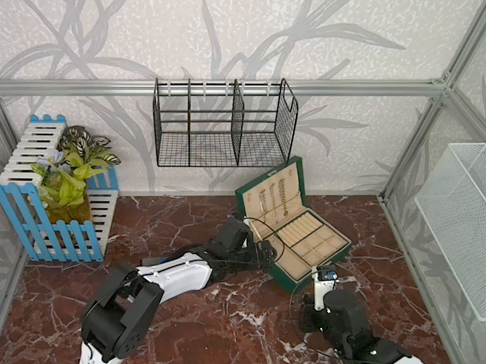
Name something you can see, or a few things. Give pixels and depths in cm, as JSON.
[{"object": "blue white picket fence planter", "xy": [18, 192], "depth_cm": 86.7}, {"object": "artificial plant in amber vase", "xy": [65, 176], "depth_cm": 89.9}, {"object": "black wire basket", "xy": [198, 124], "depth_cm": 107.8}]
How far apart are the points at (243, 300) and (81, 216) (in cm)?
51.6
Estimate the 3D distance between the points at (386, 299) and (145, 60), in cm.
89.1
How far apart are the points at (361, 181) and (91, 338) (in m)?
1.04
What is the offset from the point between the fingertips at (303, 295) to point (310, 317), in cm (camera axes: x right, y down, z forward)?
-1.5, 2.9, -9.9
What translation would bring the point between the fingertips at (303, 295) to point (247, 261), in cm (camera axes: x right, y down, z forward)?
-12.9, -7.7, 2.2
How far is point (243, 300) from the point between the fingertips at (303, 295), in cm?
18.0
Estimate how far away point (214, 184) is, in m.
1.25
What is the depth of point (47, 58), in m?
0.92
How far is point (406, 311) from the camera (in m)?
0.96
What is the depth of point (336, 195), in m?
1.23
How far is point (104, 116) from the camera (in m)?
1.05
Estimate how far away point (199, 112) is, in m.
1.05
